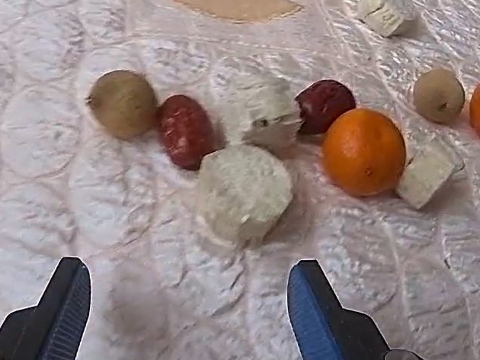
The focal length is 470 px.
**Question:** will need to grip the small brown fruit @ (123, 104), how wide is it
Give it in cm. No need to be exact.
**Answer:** 2 cm

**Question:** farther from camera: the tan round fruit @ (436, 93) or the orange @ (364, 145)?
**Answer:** the tan round fruit

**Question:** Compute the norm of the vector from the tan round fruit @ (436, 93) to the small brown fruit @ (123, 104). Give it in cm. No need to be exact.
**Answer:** 14 cm

